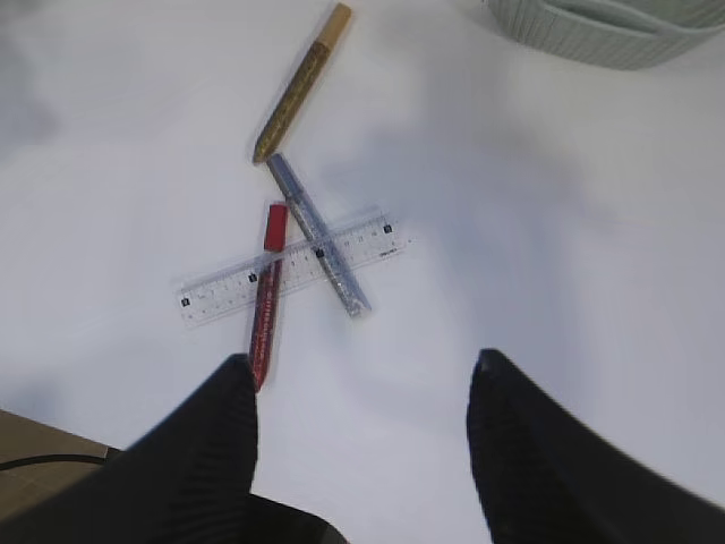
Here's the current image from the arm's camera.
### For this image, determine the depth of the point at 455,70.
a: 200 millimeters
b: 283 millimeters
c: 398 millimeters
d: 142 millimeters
c

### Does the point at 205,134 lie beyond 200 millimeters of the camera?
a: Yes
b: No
a

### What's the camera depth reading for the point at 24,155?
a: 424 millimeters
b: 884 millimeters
a

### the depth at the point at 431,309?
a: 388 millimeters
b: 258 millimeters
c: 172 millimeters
a

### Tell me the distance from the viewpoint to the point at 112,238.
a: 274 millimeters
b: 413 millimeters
b

